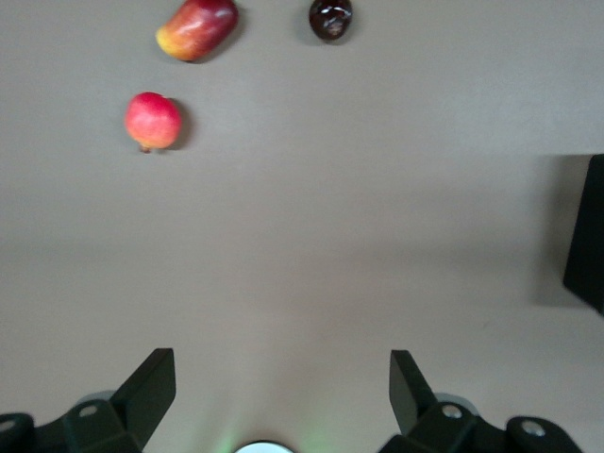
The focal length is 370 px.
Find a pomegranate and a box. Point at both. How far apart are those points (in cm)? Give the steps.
Pomegranate: at (152, 122), depth ≈ 51.3 cm
Box: at (590, 237), depth ≈ 55.1 cm
Difference across the image ≈ 66.9 cm
Depth difference = 55.1 - 51.3 = 3.8 cm
Total distance = sqrt(difference across the image^2 + depth difference^2) = sqrt(66.9^2 + 3.8^2) = 67.0 cm
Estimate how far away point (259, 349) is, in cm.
66.2
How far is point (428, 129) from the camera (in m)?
0.56
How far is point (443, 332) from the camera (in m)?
0.64
